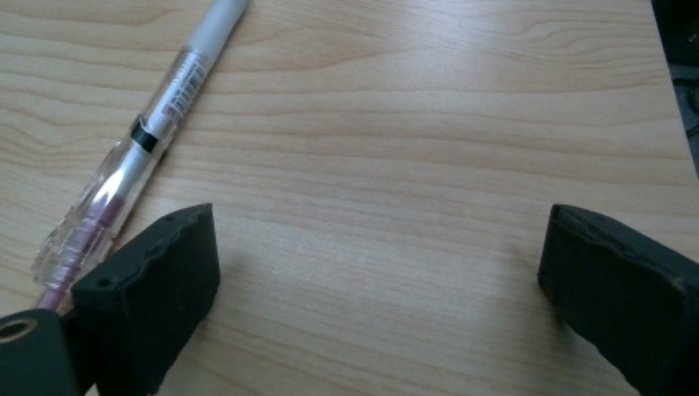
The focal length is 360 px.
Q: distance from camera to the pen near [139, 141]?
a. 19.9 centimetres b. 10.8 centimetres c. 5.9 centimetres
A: b
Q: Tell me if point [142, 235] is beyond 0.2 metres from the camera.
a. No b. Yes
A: a
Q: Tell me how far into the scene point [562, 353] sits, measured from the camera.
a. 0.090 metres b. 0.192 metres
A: a
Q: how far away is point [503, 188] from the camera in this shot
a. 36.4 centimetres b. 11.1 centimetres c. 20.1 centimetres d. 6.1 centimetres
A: b
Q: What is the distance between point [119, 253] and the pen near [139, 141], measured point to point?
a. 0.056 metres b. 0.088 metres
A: a
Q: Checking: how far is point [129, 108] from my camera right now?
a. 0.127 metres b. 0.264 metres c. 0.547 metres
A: a
